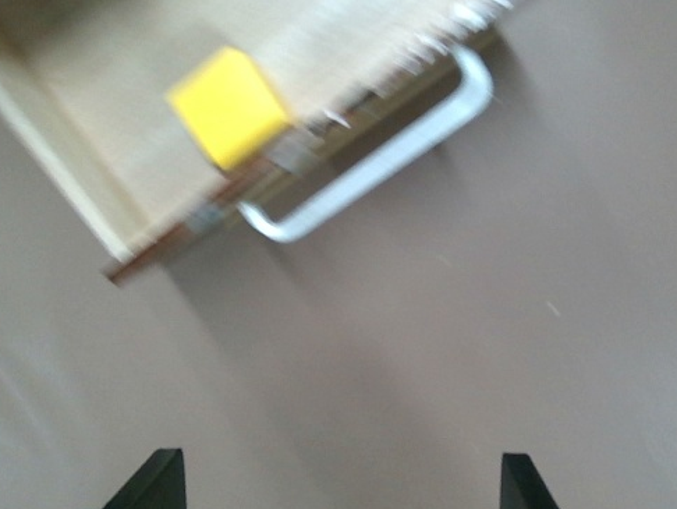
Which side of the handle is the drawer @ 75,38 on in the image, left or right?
left
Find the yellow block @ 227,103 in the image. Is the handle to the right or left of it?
right
